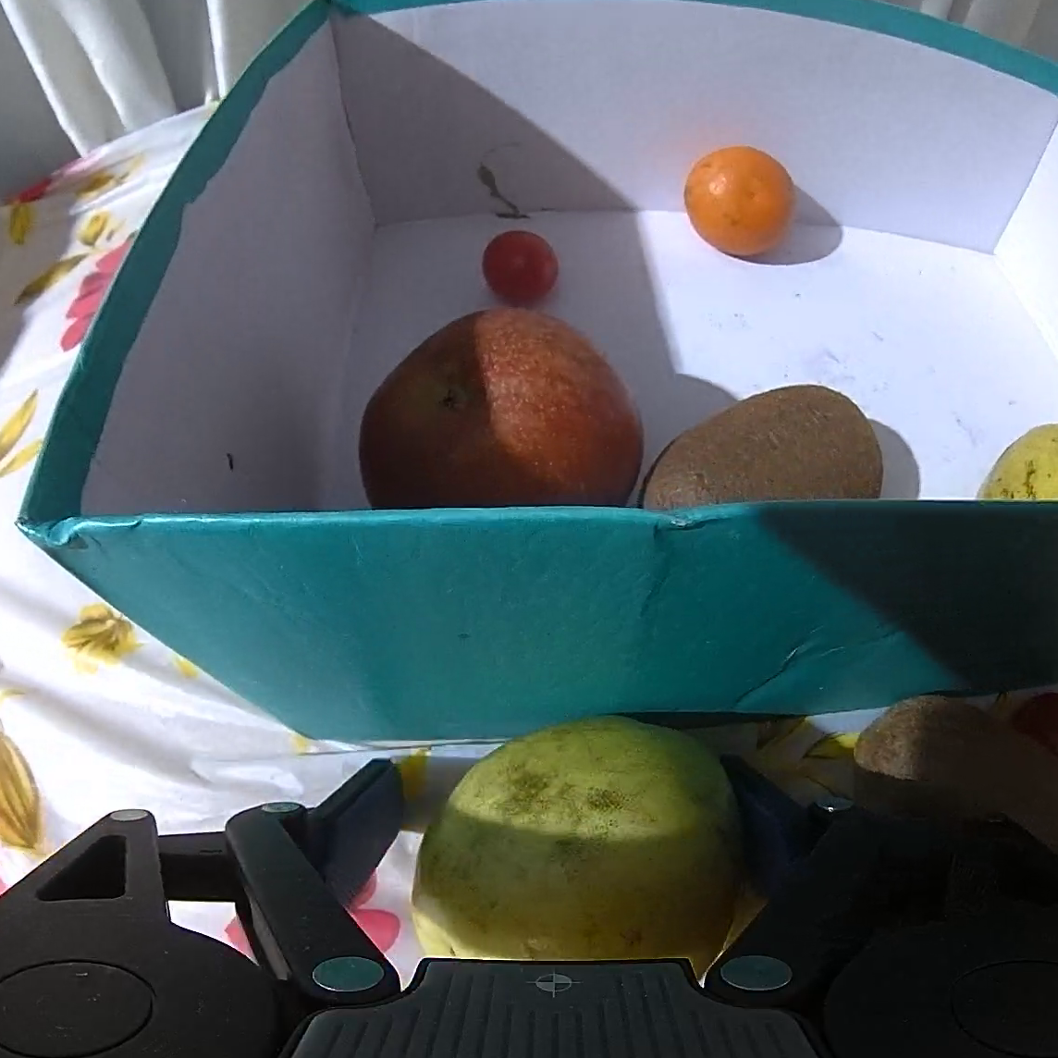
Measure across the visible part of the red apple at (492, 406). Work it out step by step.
Real size ≈ 6.2 cm
Opposite edges: (366, 408), (632, 404)
Size in pixels = √((632 - 366)² + (408 - 404)²) = 266 px
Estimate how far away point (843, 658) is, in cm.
11.5
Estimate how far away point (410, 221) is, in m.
0.24
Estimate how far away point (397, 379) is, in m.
0.15
